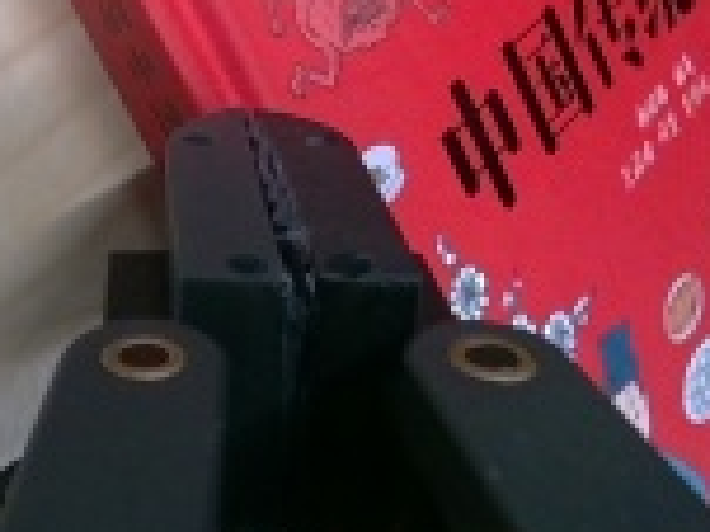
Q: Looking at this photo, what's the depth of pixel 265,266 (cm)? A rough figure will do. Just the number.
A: 8
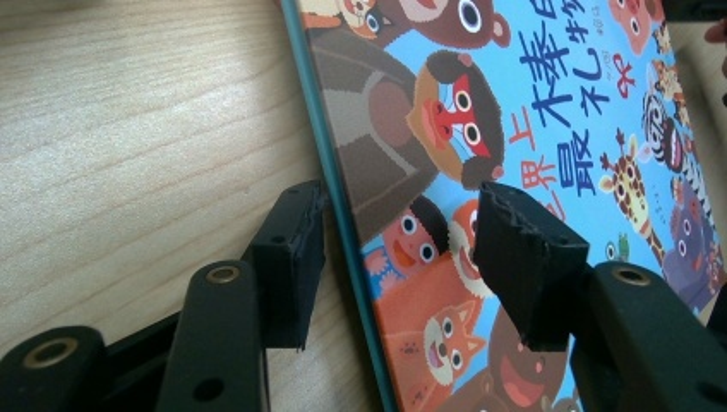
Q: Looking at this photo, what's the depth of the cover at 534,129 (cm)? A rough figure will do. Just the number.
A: 14
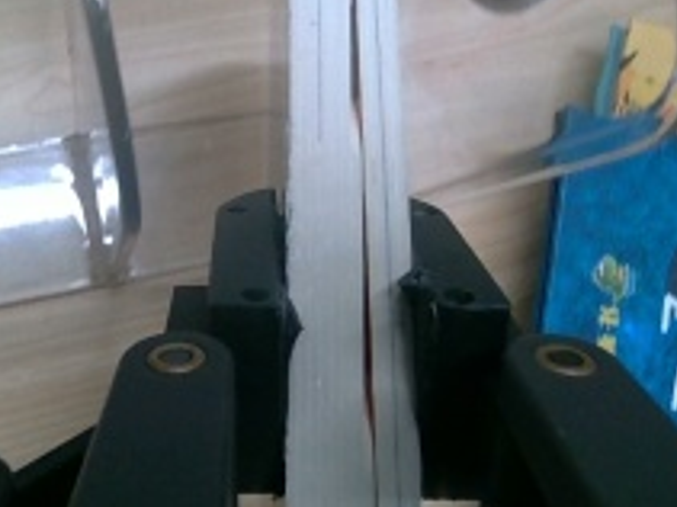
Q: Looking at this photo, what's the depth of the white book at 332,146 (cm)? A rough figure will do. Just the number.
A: 10
